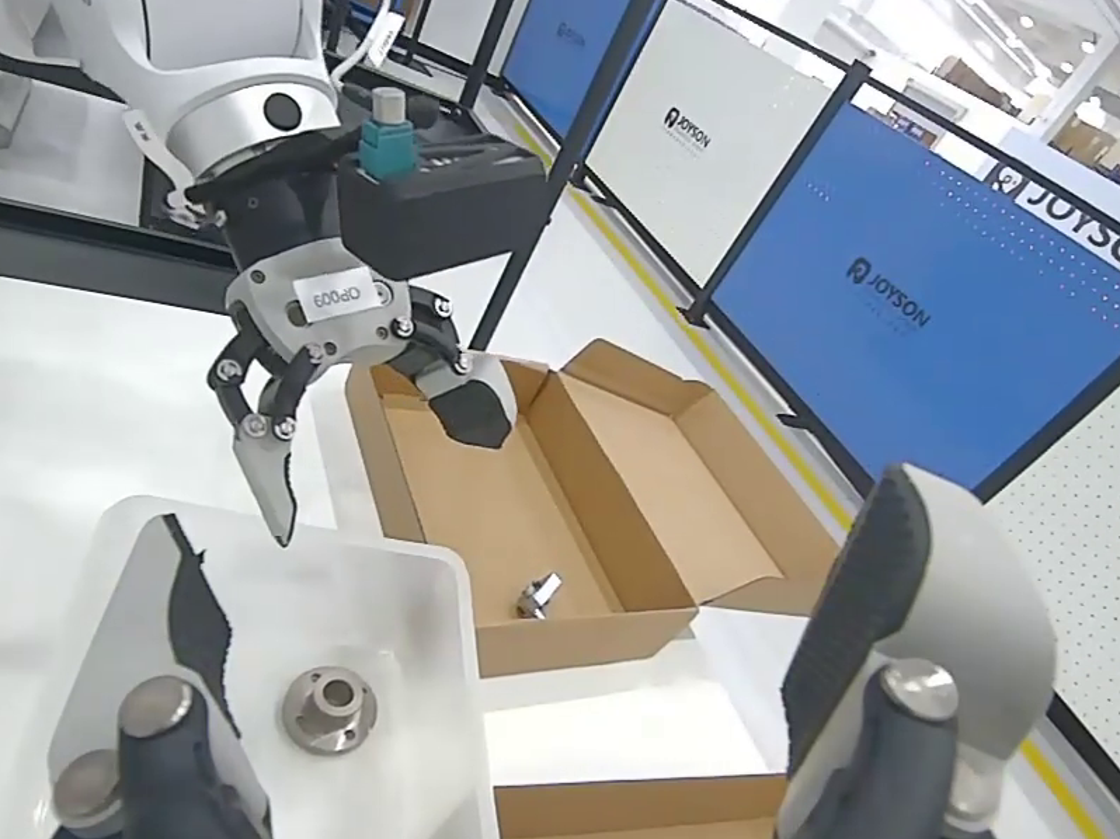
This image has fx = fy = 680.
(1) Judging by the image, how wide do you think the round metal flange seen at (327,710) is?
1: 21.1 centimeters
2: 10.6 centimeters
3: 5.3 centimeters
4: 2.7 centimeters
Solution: 3: 5.3 centimeters
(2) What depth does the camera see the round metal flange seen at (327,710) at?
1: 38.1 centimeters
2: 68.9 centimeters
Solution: 1: 38.1 centimeters
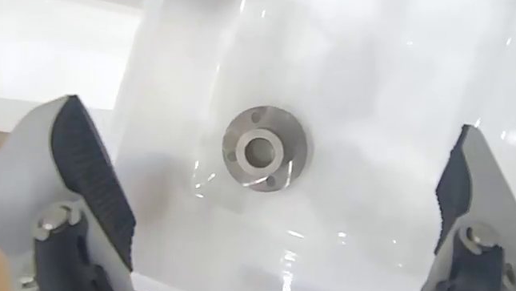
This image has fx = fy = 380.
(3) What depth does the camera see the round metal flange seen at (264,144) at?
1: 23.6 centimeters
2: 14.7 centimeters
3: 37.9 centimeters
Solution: 1: 23.6 centimeters
